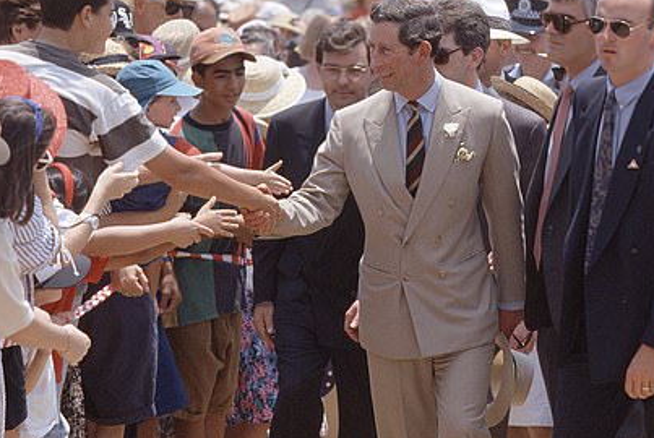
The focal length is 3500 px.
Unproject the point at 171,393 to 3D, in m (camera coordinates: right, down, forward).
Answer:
(-0.65, 0.73, 14.69)

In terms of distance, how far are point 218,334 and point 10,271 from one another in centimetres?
537

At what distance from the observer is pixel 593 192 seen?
12.8m

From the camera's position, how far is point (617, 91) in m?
12.9

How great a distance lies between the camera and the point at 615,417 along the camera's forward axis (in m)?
12.7

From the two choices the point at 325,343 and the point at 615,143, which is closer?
the point at 615,143

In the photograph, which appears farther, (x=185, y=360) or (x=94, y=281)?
(x=185, y=360)

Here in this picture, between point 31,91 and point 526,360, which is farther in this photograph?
point 526,360

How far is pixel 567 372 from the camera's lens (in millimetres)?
12832

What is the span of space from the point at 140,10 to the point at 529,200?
648cm

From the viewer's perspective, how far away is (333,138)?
1418 centimetres

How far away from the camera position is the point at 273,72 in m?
18.8

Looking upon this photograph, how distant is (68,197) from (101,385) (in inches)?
56.7

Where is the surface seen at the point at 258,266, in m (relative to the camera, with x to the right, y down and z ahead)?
(-0.30, 0.21, 15.45)

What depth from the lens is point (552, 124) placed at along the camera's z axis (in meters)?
13.6

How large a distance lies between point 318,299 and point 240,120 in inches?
53.7

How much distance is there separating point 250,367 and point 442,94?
3.26 m

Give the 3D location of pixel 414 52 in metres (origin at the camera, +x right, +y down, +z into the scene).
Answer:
(0.34, -0.65, 13.79)

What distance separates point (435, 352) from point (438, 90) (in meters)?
1.12

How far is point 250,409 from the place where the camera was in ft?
54.4

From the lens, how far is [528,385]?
1399 centimetres
